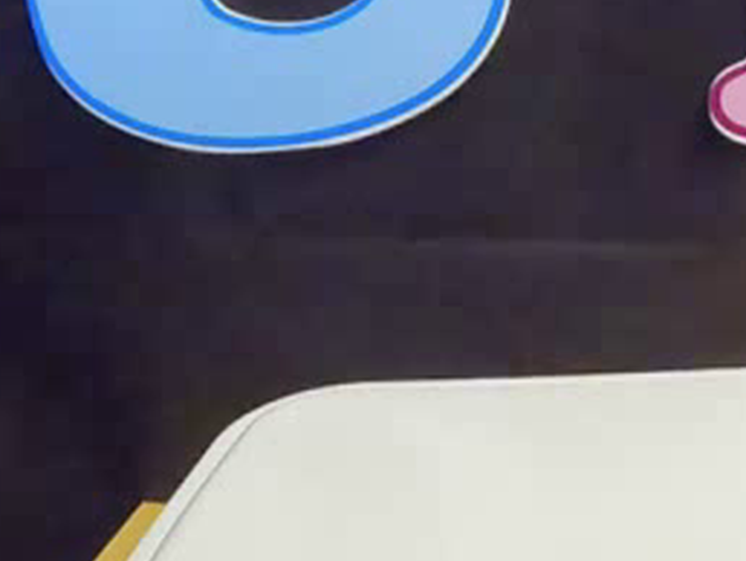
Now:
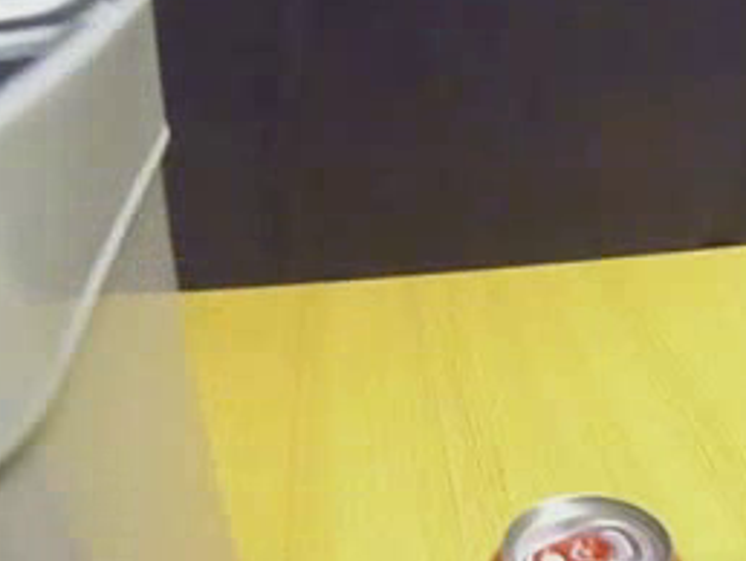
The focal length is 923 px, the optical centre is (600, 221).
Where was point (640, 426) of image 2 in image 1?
out of view
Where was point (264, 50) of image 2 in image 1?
[745, 312]
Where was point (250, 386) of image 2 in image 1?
out of view
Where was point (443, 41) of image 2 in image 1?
out of view
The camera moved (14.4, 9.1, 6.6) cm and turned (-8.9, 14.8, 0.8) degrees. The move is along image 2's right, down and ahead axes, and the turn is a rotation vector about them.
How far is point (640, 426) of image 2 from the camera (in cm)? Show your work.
Same point in image 1: out of view, so can't triangulate
Estimated depth: about 51.6 cm
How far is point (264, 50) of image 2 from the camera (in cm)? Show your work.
Same point in image 1: (745, 312)
Lens distortion: too large to triangulate
Estimated depth: about 52.5 cm
